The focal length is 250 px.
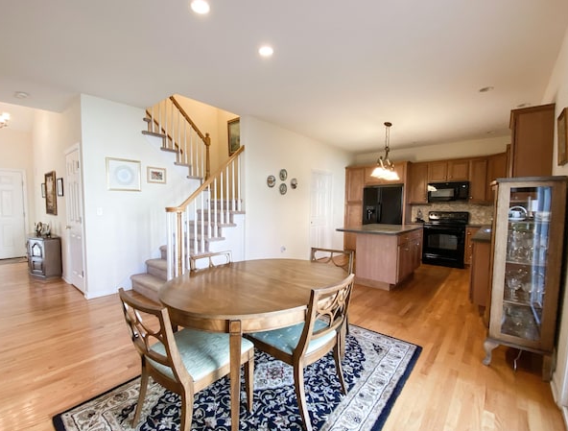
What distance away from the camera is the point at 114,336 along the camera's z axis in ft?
7.90

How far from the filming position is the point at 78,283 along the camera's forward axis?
370cm

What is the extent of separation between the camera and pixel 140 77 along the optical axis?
2822 millimetres

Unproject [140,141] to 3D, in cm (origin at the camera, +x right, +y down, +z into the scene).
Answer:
(-217, -112, 381)

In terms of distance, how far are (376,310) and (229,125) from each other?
4628 millimetres

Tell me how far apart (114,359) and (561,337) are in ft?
10.8

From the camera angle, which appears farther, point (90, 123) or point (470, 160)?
point (470, 160)

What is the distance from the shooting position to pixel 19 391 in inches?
66.8

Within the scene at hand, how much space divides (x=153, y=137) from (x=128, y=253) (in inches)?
71.7

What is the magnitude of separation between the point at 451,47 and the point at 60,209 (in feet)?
18.9

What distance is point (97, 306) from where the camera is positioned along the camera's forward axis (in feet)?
10.2

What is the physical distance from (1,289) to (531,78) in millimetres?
7368

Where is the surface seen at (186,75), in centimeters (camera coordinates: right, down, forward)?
(-108, -155, 280)

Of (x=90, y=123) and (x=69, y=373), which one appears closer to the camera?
(x=69, y=373)

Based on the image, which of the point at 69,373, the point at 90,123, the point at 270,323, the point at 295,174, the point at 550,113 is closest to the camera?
the point at 270,323

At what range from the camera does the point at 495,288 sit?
80.4 inches

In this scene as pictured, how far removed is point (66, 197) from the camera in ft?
12.8

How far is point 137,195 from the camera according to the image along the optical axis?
3.81 metres

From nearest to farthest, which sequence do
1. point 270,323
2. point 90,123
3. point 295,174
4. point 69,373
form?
point 270,323
point 69,373
point 90,123
point 295,174

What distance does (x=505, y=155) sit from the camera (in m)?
4.81

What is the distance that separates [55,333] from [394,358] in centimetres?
317

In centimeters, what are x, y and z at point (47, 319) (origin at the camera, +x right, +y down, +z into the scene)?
(-260, 114, 274)

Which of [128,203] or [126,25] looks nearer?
[126,25]
